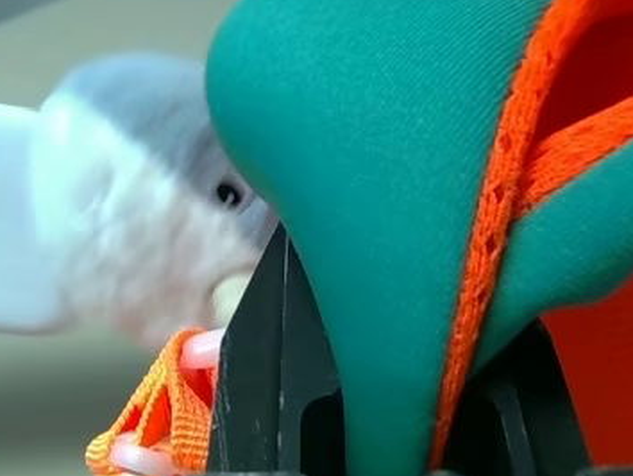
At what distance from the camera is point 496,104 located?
6.8 cm

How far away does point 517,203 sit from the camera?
7.0 cm

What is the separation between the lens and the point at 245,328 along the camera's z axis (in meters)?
0.09

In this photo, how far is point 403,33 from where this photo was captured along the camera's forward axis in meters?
0.07

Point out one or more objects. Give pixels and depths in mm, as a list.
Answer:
- teal strap (369, 127): 69 mm

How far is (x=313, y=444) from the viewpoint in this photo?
76mm

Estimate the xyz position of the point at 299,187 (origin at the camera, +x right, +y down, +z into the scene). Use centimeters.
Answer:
(-0.2, -0.6, 7.4)

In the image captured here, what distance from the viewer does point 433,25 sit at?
7.0cm

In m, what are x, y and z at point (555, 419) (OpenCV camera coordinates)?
(0.025, 0.019, 0.077)

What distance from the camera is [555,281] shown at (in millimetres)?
70

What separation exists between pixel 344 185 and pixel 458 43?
1.8 cm

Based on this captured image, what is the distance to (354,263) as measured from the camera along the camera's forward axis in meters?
0.07
